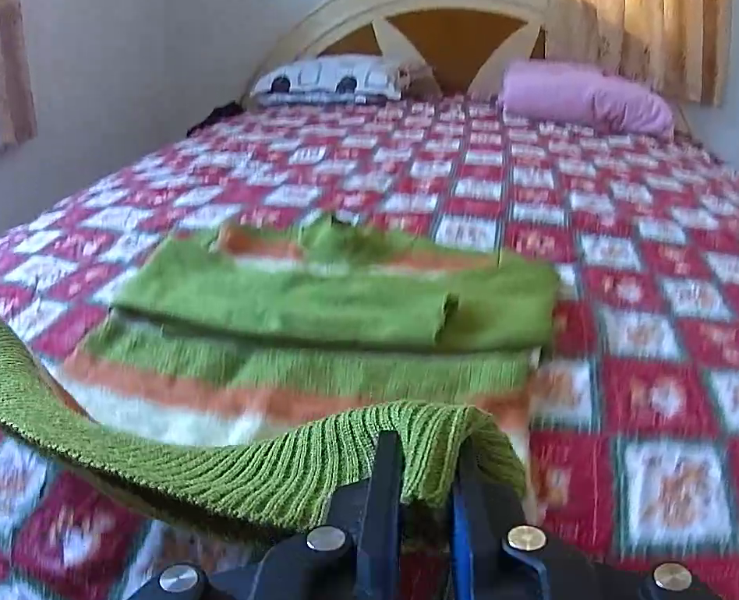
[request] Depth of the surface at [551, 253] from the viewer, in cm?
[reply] Maybe 54.3 cm.
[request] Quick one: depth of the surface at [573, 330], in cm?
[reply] Roughly 40.4 cm from the viewpoint.
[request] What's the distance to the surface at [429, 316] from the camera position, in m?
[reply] The surface at [429, 316] sits about 0.389 m away.
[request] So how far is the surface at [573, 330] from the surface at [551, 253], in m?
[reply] Approximately 0.166 m.
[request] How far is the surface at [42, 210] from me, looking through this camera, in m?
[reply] The depth is 1.478 m.
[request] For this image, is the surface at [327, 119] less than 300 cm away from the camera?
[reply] Yes.
